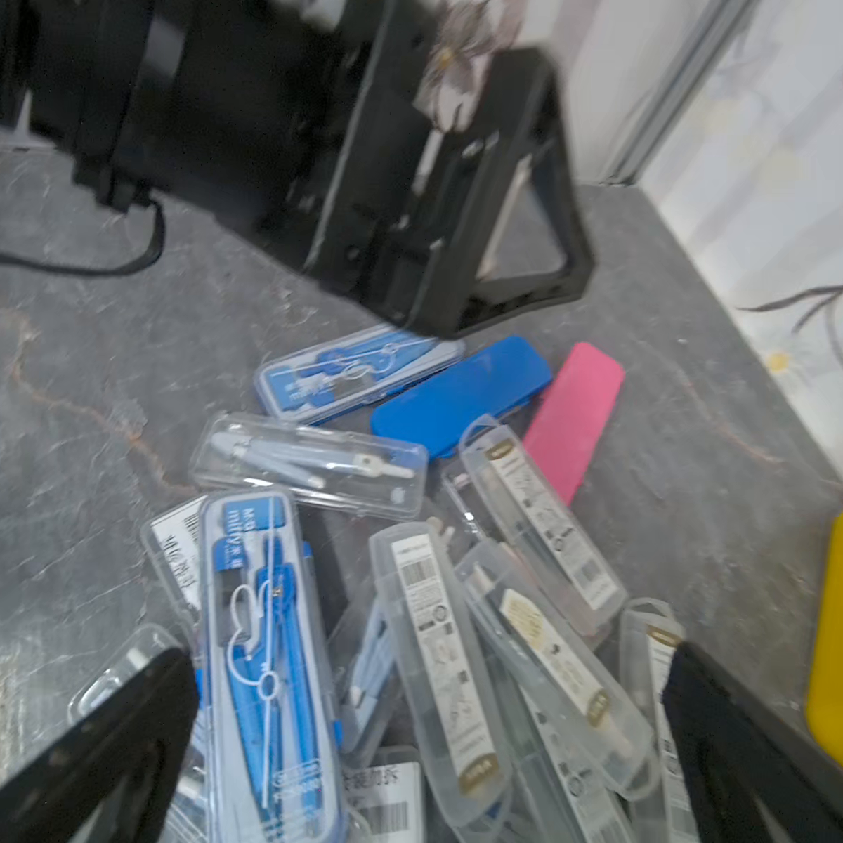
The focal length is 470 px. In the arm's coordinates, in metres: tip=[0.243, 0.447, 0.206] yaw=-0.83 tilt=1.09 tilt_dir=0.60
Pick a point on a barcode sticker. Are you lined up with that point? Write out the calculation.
Barcode sticker: at (381, 788)
Going straight down, the gripper lands at: (332, 726)
Offset right in the image ≈ 0.030 m
Offset up in the image ≈ -0.022 m
Image right, in the arm's axes = (cos(yaw), sin(yaw)) = (cos(-0.83), sin(-0.83)) = (0.675, -0.738)
Image up, in the arm's axes = (-sin(yaw), cos(yaw)) = (0.738, 0.675)
Move = offset right · image right + offset up · image up = 0.030 · (0.675, -0.738) + (-0.022) · (0.738, 0.675) = (0.004, -0.037) m
New position = tip + move = (0.243, 0.447) + (0.004, -0.037) = (0.247, 0.410) m
Distance to move = √(0.004² + (-0.037)²) = 0.037 m
Lined up (within 0.02 m)? 0.037 ≥ 0.02, so no
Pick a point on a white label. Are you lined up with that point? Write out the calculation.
White label: at (414, 557)
Going straight down, the gripper lands at: (332, 726)
Offset right in the image ≈ 0.037 m
Offset up in the image ≈ 0.076 m
Image right, in the arm's axes = (cos(yaw), sin(yaw)) = (cos(-0.83), sin(-0.83)) = (0.675, -0.738)
Image up, in the arm's axes = (-sin(yaw), cos(yaw)) = (0.738, 0.675)
Move = offset right · image right + offset up · image up = 0.037 · (0.675, -0.738) + 0.076 · (0.738, 0.675) = (0.081, 0.024) m
New position = tip + move = (0.243, 0.447) + (0.081, 0.024) = (0.324, 0.471) m
Distance to move = √(0.081² + 0.024²) = 0.084 m
Lined up (within 0.02 m)? 0.084 ≥ 0.02, so no
